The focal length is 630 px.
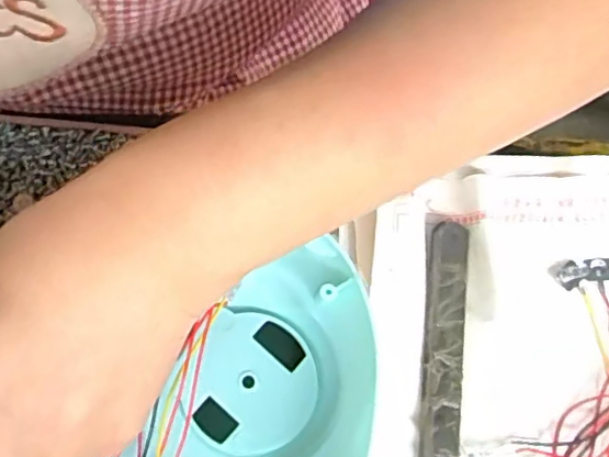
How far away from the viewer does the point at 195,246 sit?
6.54 inches

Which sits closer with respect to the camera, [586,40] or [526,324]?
[586,40]

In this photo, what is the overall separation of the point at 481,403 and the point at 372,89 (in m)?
0.17

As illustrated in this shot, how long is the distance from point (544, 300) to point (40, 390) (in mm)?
227

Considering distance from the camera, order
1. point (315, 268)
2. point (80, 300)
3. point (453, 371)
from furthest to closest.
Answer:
point (453, 371) → point (315, 268) → point (80, 300)

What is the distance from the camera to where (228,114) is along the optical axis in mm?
171

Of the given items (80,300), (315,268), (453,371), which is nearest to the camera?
(80,300)

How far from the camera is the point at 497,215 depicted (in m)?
0.31

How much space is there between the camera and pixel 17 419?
0.16 metres

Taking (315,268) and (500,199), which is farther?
(500,199)

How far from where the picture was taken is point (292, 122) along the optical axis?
0.559 ft

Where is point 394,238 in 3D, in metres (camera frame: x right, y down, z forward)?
(0.041, 0.004, 0.292)

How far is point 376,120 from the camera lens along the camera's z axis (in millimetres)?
176

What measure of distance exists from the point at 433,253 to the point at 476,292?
0.03 meters

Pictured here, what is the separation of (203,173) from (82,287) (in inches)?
1.74

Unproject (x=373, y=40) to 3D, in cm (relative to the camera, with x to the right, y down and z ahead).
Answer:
(1.9, -5.3, 17.6)

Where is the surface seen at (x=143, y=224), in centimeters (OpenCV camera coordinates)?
(-4.3, -0.1, 16.4)

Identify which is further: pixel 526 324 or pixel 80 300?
pixel 526 324

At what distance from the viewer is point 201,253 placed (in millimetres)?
168

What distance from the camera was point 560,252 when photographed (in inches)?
12.11

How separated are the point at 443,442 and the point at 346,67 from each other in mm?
175

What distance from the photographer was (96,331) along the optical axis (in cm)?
16.7

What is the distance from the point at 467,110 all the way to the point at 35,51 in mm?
143
